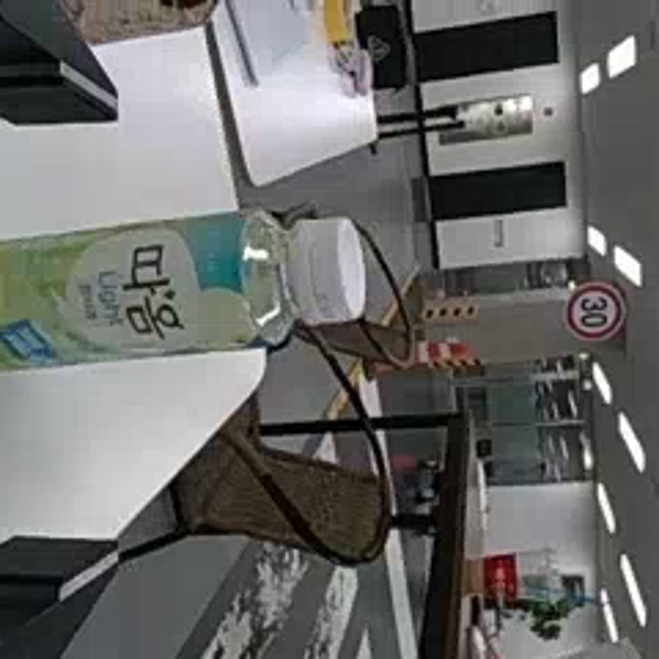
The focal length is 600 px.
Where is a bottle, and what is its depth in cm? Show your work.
Position in the image: (91, 295)
Opposite edges: (129, 227), (140, 355)
Span in pixels = sqrt((140 - 129)**2 + (355 - 227)**2) = 128 px
Real span ~ 4.9 cm
Depth = focal length * real span / span in pixels = 600 * 4.9 / 128 = 23.0 cm
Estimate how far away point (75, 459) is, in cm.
33.8
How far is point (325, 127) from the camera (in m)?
1.34
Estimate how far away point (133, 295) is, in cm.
21.5
